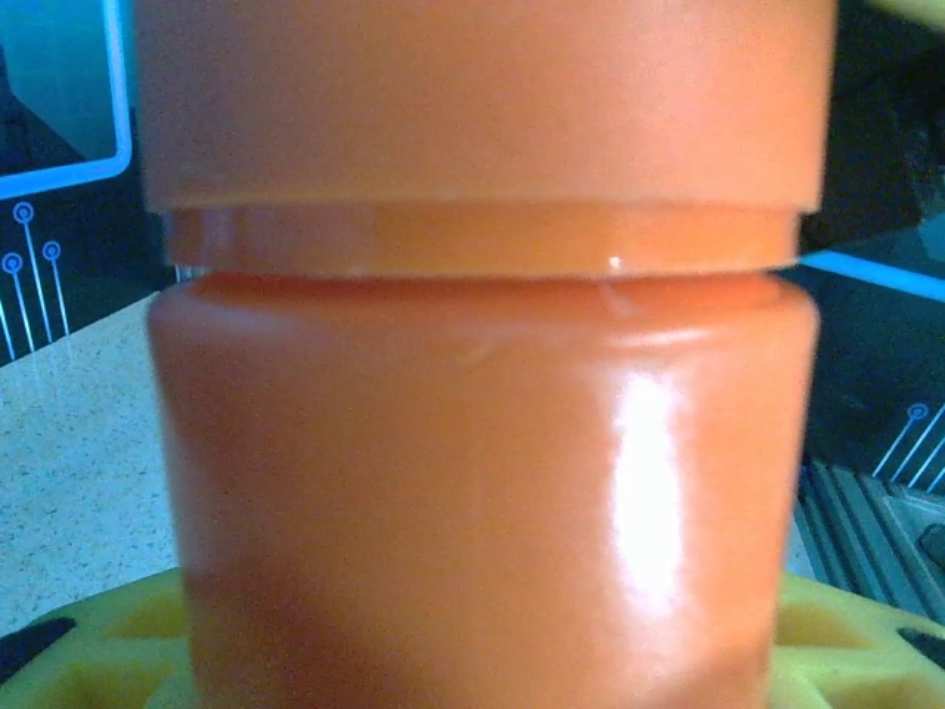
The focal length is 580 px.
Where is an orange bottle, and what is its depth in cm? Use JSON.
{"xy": [488, 362], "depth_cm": 4.3}
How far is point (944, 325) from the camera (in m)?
0.52
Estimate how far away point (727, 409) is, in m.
0.05
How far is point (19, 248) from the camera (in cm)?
47.7
